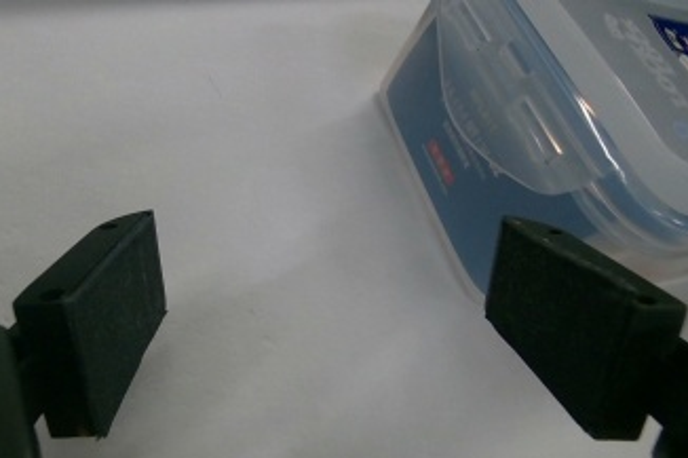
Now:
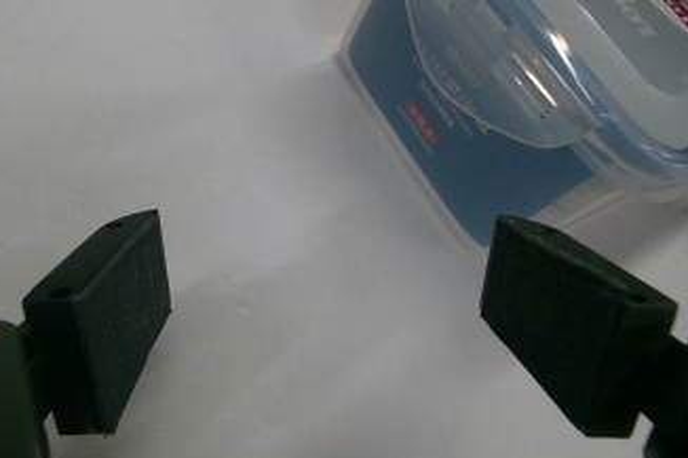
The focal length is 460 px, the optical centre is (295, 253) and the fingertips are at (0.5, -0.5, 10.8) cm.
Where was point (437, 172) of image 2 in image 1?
[449, 211]
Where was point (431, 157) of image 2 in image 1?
[445, 196]
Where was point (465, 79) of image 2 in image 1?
[483, 123]
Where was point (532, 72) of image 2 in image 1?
[543, 119]
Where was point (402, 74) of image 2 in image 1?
[429, 115]
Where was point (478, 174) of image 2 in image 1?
[487, 213]
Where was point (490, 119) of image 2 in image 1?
[501, 162]
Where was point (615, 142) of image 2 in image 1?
[617, 197]
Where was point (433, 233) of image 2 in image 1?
[440, 270]
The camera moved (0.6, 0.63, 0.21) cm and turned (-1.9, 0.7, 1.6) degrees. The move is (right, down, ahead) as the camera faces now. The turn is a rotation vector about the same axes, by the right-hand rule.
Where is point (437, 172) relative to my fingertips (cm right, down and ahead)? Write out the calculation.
Same point in image 1: (449, 211)
Lens distortion: small, but the parallax is too slight for a reliable depth
Depth by eye ~ 17.4 cm
Right of the camera = (x - centre x) * depth / focal length = (437 - 295) * 17.4 / 460 = 5.4 cm
Down from the camera = (y - centre y) * depth / focal length = (172 - 253) * 17.4 / 460 = -3.1 cm
Offset = (right, down, depth) - fingertips = (5.4, -3.1, 17.4) - (0.5, -0.5, 10.8) = (4.9, -2.6, 6.6) cm
Between the fingers? no
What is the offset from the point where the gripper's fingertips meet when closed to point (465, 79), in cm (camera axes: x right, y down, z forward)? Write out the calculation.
Same point in image 1: (483, 123)
Lens distortion: small
Corrected for the turn = (483, 123) rotated by (1.9, -0.7, -1.6) degrees = (474, 102)
Disparity in y = 102 - 79 = 23 px
Pixels from centre = 102 - 253 = -151 px
Depth = (focal length * move down - pixels from centre * move ahead) / disparity = (460 * 0.63 - (-151) * 0.21) / 23 = (289.8 - (-31.71)) / 23 = 321.51 / 23 = 14.0 cm
Right of the camera = (x - centre x) * depth / focal length = (465 - 295) * 14.0 / 460 = 5.2 cm
Down from the camera = (y - centre y) * depth / focal length = (79 - 253) * 14.0 / 460 = -5.3 cm
Offset = (right, down, depth) - fingertips = (5.2, -5.3, 14.0) - (0.5, -0.5, 10.8) = (4.7, -4.8, 3.2) cm
Between the fingers? no
